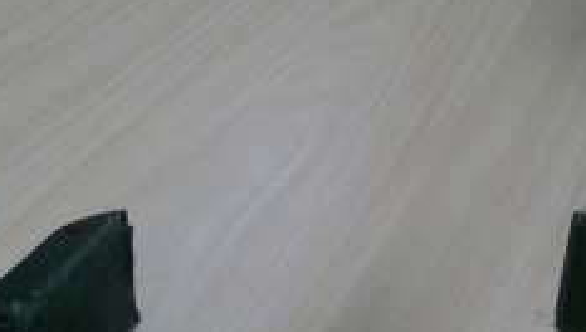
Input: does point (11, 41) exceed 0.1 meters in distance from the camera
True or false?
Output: true
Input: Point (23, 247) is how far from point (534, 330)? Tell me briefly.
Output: About 0.170 meters.
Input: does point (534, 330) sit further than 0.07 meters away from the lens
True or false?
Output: true
